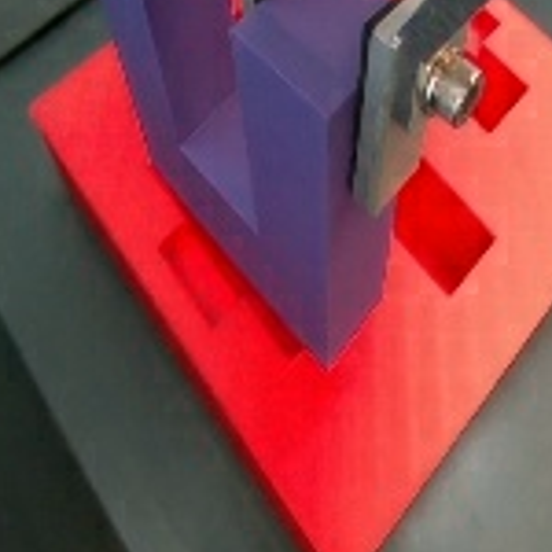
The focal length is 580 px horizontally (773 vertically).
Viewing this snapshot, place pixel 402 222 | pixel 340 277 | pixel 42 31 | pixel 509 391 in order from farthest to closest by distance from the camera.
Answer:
pixel 42 31 > pixel 402 222 > pixel 509 391 > pixel 340 277

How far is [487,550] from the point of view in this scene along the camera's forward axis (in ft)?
0.875

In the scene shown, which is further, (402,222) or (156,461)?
(402,222)

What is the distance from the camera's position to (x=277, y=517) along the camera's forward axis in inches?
10.73

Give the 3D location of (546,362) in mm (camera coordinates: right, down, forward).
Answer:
(141, 34, 298)

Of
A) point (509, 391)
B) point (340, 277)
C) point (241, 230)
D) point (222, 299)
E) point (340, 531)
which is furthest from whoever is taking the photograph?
point (509, 391)

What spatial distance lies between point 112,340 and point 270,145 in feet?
0.628

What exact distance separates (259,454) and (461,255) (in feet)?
0.436

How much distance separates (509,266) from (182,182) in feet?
0.488

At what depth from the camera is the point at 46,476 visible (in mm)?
254

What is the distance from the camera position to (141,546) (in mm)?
270

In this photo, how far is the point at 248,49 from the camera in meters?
0.125

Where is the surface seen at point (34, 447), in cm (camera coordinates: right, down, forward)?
(-10.8, 5.7, 26.2)

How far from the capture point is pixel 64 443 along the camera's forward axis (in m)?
0.285

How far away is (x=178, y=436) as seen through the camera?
0.943ft

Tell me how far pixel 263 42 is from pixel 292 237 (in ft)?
0.156

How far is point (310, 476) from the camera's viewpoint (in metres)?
0.228

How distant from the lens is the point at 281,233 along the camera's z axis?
0.166m

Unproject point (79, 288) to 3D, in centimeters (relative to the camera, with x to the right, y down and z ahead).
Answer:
(-10.7, 0.5, 31.7)

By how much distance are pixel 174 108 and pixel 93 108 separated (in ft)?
0.399

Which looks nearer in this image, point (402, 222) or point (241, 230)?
point (241, 230)

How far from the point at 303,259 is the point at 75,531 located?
0.492 feet

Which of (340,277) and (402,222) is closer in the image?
(340,277)
